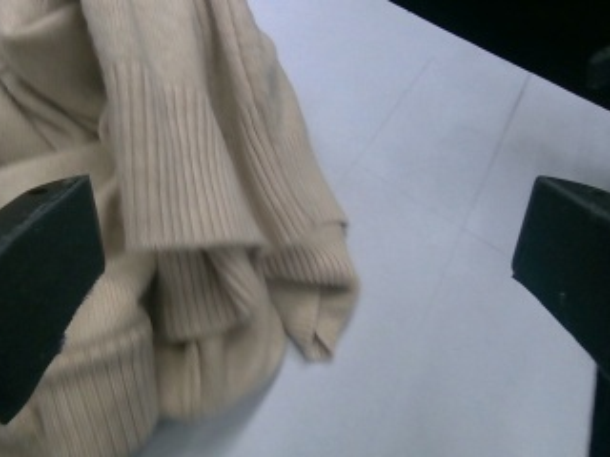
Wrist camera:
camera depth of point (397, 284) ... 27 cm
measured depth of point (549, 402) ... 25 cm
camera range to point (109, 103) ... 14 cm
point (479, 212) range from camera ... 32 cm
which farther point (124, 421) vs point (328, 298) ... point (328, 298)
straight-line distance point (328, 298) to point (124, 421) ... 12 cm
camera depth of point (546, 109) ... 42 cm
